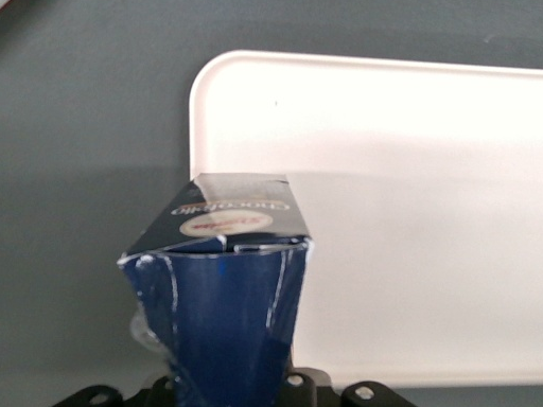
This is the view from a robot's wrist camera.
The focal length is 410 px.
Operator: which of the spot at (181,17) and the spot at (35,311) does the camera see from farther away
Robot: The spot at (35,311)
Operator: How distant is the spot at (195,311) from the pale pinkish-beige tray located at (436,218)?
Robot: 25.0 cm
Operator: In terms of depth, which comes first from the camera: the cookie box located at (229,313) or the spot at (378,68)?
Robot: The cookie box located at (229,313)
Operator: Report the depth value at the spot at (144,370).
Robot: 30.2 cm
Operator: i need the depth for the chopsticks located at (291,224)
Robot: I'd need a view that shows the chopsticks, and this one doesn't.
